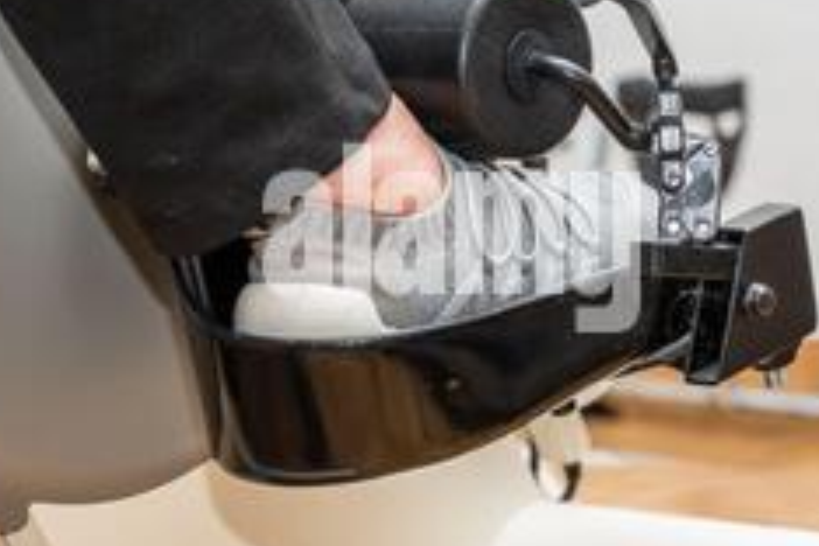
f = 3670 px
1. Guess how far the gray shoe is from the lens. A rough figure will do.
2.0 meters from the camera.
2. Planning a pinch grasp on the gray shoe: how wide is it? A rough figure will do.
The gray shoe: about 0.1 meters.
